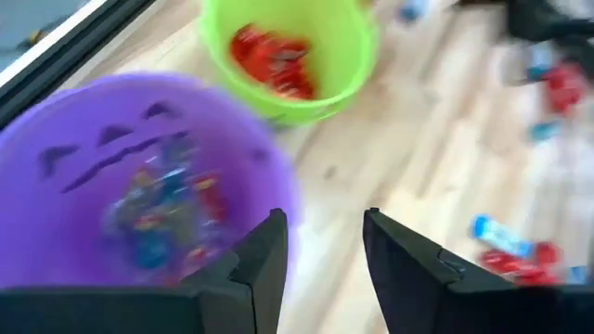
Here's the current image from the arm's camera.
Is the purple bucket at (52, 147) found on the right side of the jaws from the camera's view? Write 1 for yes and 0 for no.
=> 0
Could you estimate how far the lime green bucket at (329, 21) is from the fingertips of the gripper?
=> Approx. 0.263 m.
fingertips to the purple bucket at (52, 147), forward component along the approach axis only?
=> Approx. 0.087 m.
